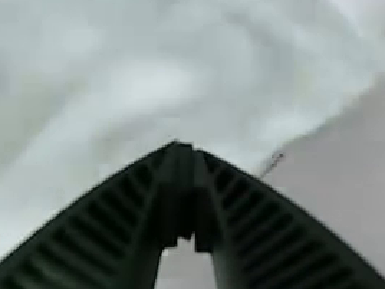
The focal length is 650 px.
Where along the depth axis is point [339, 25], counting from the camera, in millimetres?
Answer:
About 164 millimetres
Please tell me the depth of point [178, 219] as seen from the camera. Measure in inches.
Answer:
About 4.8 inches
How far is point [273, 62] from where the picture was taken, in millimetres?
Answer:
About 171 millimetres
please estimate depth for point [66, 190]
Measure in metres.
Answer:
About 0.197 metres
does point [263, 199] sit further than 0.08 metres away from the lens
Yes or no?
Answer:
Yes
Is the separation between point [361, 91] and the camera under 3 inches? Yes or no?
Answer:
No
